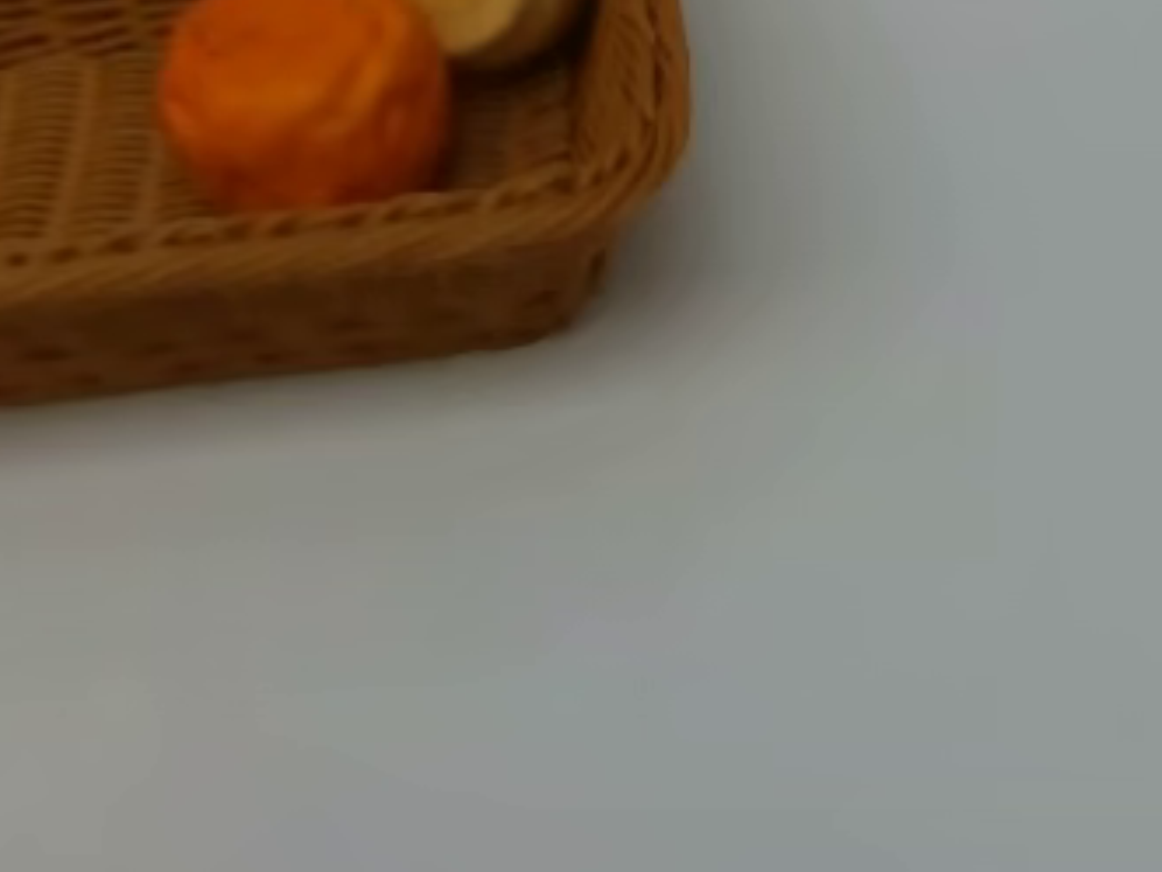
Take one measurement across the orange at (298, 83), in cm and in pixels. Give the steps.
Real size ≈ 7.3 cm
Opposite edges: (157, 93), (447, 73)
Size in pixels = √((447 − 157)² + (93 − 73)²) = 291 px
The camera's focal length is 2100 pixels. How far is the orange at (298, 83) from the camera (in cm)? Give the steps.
Distance from the camera = focal length × real size / size in pixels = 2100 × 7.3 / 291 = 52.7 cm
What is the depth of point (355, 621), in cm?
48.8
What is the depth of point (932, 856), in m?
0.430
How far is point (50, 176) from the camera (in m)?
0.595
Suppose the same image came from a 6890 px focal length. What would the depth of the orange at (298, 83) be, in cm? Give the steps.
Distance from the camera = focal length × real size / size in pixels = 6890 × 7.3 / 291 = 172.8 cm
